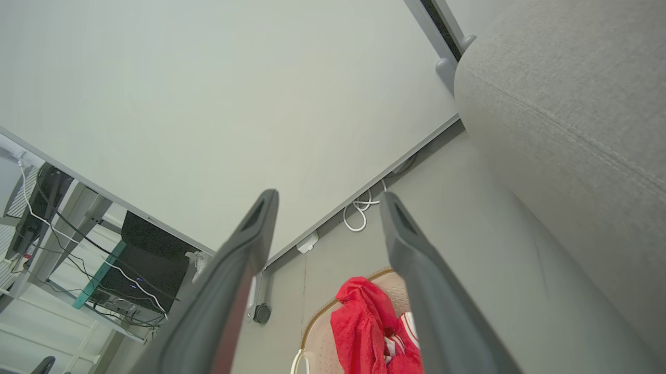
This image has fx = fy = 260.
measured depth of the surface at <166, 283> = 172.9 centimeters
camera depth of the surface at <546, 70> = 24.0 centimeters
farther object (the surface at <175, 57> | the surface at <266, 300>) = the surface at <266, 300>
the surface at <224, 22> distance to camera = 55.5 centimeters
closer to camera (the surface at <342, 143> vs the surface at <552, 317>) = the surface at <552, 317>
dist the surface at <546, 70> to the surface at <166, 283> = 216.1 centimeters
